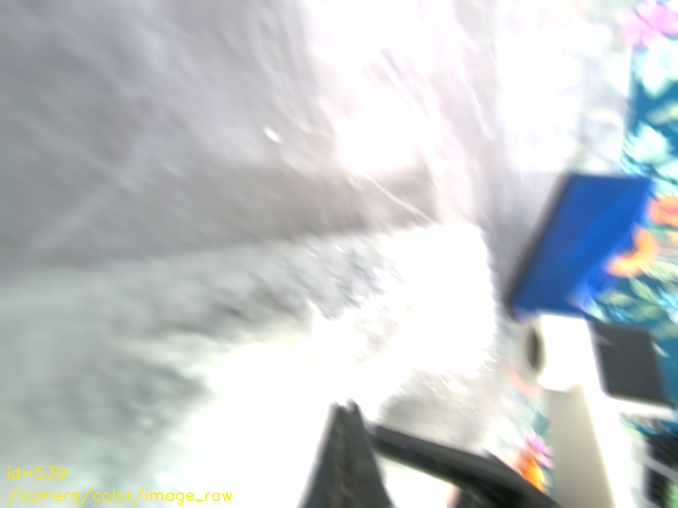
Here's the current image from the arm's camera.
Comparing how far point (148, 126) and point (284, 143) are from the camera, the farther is point (284, 143).
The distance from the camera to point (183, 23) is 8 centimeters.
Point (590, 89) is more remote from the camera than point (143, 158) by 20 centimeters.
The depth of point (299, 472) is 12 centimeters.
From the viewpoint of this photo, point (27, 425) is 7 centimeters away.
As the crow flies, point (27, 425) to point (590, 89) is 43 centimeters.
